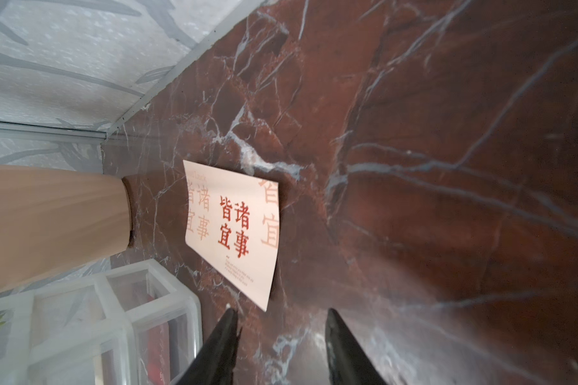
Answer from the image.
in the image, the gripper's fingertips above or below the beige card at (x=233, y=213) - below
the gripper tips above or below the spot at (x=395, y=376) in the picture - above
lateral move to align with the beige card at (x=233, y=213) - left by 4.2 centimetres
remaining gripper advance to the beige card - 10.3 centimetres
